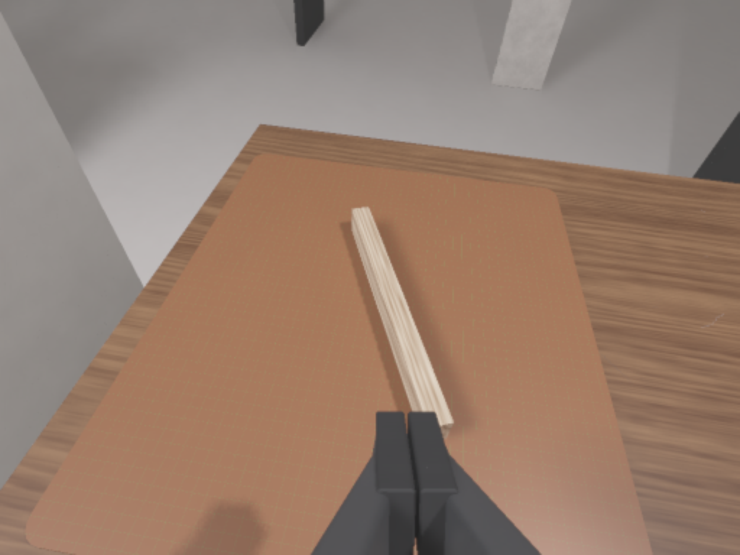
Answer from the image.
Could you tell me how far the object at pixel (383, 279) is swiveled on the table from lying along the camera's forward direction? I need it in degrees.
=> 17
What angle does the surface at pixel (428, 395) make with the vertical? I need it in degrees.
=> 90
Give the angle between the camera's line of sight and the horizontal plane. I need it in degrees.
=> 47
